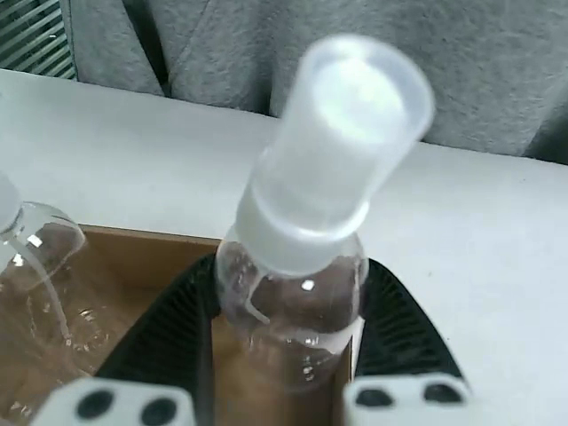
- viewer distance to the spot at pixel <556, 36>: 23.9 cm
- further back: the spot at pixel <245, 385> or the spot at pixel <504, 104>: The spot at pixel <504, 104>
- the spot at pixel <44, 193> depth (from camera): 26.9 cm
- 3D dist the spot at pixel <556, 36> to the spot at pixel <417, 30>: 8.1 cm
